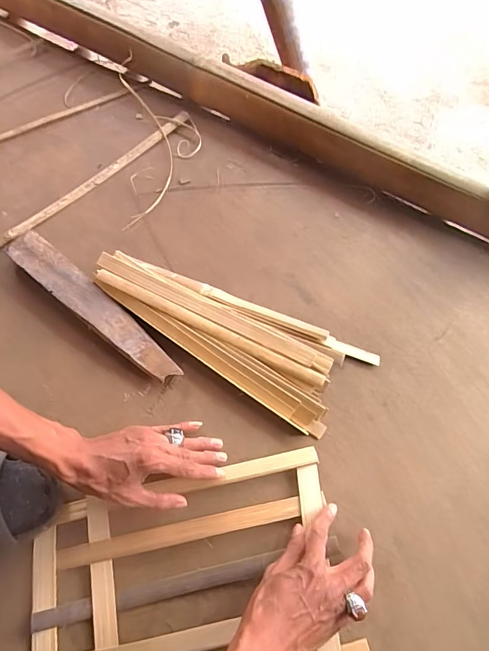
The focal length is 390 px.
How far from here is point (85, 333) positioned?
0.549 metres

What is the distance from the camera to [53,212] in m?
0.665

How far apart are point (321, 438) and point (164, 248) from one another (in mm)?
370

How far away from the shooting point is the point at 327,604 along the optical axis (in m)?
0.364

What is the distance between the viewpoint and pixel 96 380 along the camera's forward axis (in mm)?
534

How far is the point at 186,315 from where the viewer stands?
548mm

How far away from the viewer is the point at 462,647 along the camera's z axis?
16.12 inches

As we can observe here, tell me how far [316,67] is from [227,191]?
2.753ft

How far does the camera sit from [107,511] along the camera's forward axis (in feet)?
1.512

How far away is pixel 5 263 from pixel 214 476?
0.448 m

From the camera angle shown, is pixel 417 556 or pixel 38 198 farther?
pixel 38 198

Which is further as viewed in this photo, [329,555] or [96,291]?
[96,291]

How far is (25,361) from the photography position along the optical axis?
55.1 centimetres

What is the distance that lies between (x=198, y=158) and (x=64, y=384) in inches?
17.86

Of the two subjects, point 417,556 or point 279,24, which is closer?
point 417,556

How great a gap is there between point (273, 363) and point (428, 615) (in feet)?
1.087

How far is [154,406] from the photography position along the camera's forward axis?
1.709 ft

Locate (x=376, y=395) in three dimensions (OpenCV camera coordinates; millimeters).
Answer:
(181, 97, 535)

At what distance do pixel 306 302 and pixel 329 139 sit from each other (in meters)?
0.290

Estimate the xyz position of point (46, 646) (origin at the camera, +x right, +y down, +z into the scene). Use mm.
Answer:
(-209, 339, 403)

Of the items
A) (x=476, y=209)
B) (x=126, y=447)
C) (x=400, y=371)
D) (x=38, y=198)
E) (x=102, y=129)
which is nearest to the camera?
(x=126, y=447)

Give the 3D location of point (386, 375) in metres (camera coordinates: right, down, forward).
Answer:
(0.199, 0.071, 0.546)

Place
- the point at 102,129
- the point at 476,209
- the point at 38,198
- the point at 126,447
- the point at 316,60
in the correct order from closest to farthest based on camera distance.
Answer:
the point at 126,447 < the point at 476,209 < the point at 38,198 < the point at 102,129 < the point at 316,60
